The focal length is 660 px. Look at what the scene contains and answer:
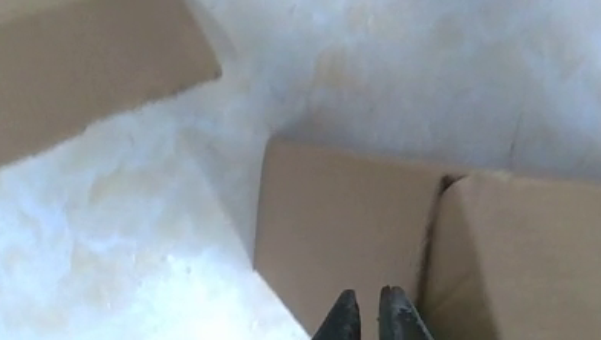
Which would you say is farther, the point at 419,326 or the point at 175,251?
the point at 175,251

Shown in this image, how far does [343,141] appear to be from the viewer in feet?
1.072

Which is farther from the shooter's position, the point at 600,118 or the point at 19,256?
the point at 600,118

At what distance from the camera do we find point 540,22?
0.351 metres

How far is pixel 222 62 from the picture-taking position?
30.9 cm

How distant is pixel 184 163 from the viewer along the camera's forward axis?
0.308m

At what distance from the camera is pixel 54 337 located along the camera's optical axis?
0.299 m

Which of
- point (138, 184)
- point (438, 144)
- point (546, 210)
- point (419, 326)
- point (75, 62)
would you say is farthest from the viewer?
point (438, 144)

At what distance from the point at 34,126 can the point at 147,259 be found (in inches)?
3.13

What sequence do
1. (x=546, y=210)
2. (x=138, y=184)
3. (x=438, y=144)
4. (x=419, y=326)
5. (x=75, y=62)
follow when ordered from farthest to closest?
(x=438, y=144), (x=138, y=184), (x=75, y=62), (x=546, y=210), (x=419, y=326)

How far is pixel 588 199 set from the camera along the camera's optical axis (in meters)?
0.150

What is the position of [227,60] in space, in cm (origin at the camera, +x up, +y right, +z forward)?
(4.9, -3.2, 30.9)

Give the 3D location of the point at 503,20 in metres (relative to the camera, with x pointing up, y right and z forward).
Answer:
(0.079, 0.108, 0.345)

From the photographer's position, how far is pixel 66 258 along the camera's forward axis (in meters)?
0.298

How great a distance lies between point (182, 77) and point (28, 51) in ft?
0.197

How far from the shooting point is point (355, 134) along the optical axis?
12.92 inches

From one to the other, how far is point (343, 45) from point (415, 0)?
44 millimetres

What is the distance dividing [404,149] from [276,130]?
67 millimetres

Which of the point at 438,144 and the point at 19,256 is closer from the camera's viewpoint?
the point at 19,256

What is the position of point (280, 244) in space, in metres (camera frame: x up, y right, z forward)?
(-0.031, -0.007, 0.272)

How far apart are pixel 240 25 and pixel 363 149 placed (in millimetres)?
82

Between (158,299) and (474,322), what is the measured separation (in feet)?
0.684

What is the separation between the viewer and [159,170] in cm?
30.6
